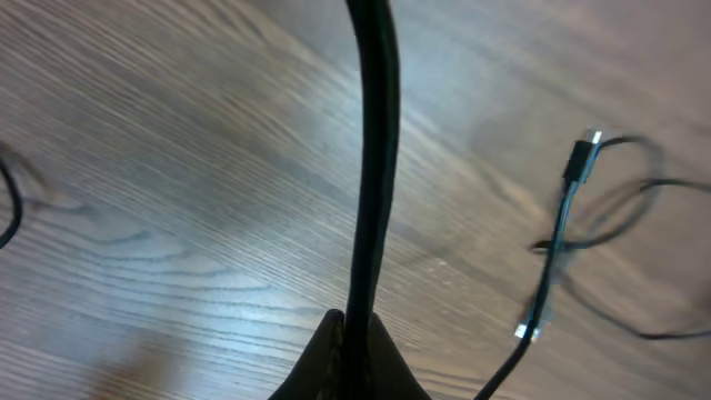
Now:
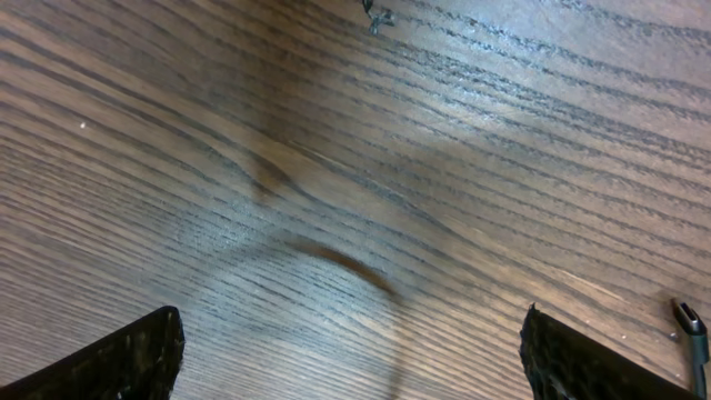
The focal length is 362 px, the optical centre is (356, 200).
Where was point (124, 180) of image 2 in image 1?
[156, 16]
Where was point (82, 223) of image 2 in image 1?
[120, 44]
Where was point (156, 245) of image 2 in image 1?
[167, 64]
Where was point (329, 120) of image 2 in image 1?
out of view
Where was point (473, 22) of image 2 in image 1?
out of view
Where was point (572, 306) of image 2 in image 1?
[416, 132]
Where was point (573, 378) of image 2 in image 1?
on the gripper
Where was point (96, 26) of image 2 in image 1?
out of view
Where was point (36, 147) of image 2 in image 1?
out of view
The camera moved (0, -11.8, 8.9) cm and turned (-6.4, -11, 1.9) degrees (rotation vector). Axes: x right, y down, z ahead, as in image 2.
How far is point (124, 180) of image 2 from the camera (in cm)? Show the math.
Same point in image 1: (156, 16)
Lens distortion: small
With the camera's turn undone = (156, 16) rotated by (6.4, 11, -1.9) degrees = (224, -14)
Shift in y = -14 - 180 = -194 px
Pixels from centre = -14 - 200 = -214 px
Depth = (focal length · move down - pixels from centre · move ahead) / shift = (362 · (-11.8) - (-214) · 8.9) / (-194) = (-4271.6 - (-1904.6)) / (-194) = -2367 / (-194) = 12.2 cm
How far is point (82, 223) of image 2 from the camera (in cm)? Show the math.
Same point in image 1: (120, 44)
Lens distortion: small
With the camera's turn undone = (120, 44) rotated by (6.4, 11, -1.9) degrees = (195, 19)
Shift in y = 19 - 223 = -204 px
Pixels from centre = 19 - 200 = -181 px
Depth = (focal length · move down - pixels from centre · move ahead) / shift = (362 · (-11.8) - (-181) · 8.9) / (-204) = (-4271.6 - (-1610.9)) / (-204) = -2660.7 / (-204) = 13.0 cm
